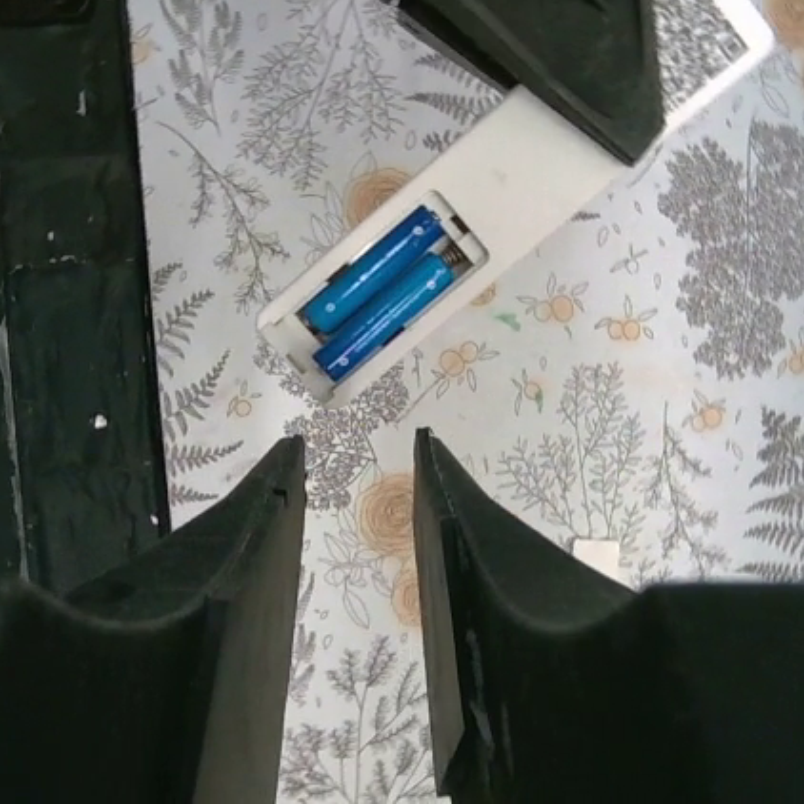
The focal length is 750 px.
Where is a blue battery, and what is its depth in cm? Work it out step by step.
Position in the image: (414, 237)
Endpoints: (311, 324), (435, 217)
Size in pixels = sqrt((435 - 311)^2 + (324 - 217)^2) = 164 px
Physical size ≈ 4.3 cm
Distance = focal length * physical size / size in pixels = 750 * 4.3 / 164 = 19.7 cm
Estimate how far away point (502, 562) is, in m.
0.08
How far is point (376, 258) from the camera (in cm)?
19.7
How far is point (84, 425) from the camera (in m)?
0.35
